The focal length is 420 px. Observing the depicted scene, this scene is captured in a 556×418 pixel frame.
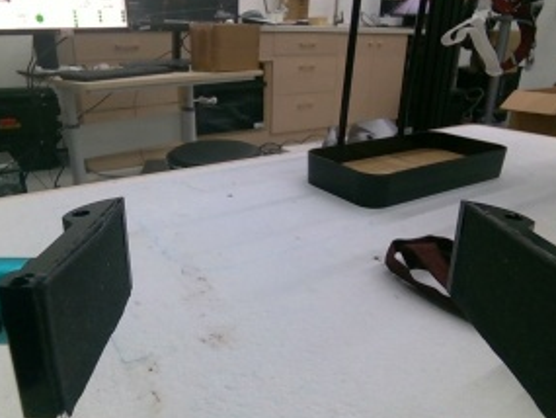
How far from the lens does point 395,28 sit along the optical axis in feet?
10.76

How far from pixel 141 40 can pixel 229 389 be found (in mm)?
2536

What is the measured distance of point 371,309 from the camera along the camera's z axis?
0.23 meters

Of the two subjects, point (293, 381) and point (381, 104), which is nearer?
point (293, 381)

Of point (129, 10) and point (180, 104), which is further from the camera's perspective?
point (180, 104)

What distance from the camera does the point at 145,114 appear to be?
192.5 centimetres

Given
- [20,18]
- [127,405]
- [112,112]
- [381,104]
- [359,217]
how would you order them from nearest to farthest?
[127,405] → [359,217] → [20,18] → [112,112] → [381,104]

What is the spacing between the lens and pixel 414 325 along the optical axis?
0.730ft

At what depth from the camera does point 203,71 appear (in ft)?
5.49

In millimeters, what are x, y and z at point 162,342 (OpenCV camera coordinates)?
(-56, 64, 201)

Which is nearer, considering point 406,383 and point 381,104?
point 406,383

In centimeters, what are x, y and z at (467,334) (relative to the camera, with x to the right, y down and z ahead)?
(9.3, 6.2, 21.7)

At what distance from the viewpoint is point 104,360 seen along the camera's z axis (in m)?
0.19

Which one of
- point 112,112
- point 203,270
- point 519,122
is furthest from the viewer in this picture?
point 112,112

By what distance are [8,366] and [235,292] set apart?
11.7cm

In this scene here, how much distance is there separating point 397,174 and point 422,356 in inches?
7.45

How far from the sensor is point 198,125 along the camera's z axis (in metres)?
2.80

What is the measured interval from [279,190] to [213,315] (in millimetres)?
198

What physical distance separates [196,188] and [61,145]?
2.36 m

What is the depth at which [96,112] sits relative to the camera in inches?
85.67

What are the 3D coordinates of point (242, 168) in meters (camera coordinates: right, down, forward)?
(-0.040, -0.044, 0.466)

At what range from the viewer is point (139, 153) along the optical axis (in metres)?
2.24

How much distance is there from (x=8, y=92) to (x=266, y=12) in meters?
1.73
